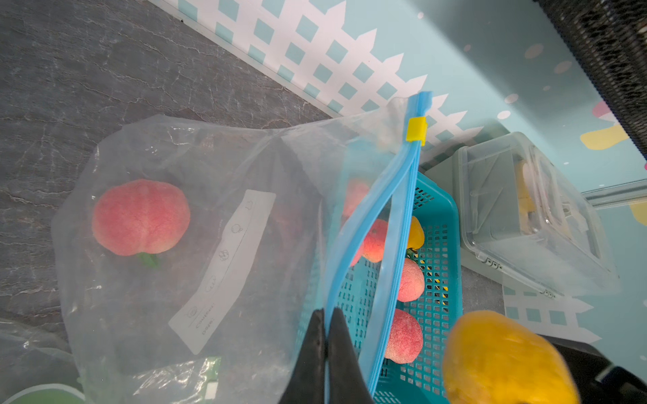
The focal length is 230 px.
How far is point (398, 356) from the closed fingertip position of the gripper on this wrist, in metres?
0.305

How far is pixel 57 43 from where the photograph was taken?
27.4cm

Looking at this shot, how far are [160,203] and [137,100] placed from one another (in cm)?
14.3

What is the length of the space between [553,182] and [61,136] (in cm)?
75.9

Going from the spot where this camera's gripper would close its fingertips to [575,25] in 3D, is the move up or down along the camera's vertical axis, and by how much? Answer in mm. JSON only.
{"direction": "up", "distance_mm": 171}

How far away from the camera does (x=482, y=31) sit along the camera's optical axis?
33.8cm

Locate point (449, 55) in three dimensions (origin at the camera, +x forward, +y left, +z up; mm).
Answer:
(375, -204, 218)

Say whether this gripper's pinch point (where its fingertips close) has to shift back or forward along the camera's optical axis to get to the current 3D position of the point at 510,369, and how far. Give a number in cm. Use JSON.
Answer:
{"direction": "forward", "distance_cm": 3.4}

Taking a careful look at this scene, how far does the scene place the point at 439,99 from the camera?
44.9cm

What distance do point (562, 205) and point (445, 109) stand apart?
27.8 centimetres

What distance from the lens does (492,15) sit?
32.0cm

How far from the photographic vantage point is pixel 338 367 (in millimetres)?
66

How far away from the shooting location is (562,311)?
570 millimetres

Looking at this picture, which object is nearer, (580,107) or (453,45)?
(453,45)

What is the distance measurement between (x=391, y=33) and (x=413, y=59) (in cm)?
6.0

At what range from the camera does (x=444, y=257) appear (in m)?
0.417

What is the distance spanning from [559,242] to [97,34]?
2.475 ft

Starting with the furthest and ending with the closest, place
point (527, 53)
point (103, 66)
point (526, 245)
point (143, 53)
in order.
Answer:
point (526, 245), point (527, 53), point (143, 53), point (103, 66)

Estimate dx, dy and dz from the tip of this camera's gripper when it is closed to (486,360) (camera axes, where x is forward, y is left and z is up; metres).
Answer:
(0.040, -0.096, -0.042)

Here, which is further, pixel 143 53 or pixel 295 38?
pixel 295 38

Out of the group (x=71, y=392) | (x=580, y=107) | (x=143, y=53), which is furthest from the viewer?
(x=580, y=107)

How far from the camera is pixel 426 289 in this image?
0.418m

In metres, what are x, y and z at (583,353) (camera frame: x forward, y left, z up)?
(0.170, -0.194, -0.112)

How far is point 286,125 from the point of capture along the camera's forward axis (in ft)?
1.355

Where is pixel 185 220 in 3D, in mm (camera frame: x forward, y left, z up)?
(291, 181, -29)

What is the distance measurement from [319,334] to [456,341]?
126 millimetres

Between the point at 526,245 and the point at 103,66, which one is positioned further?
the point at 526,245
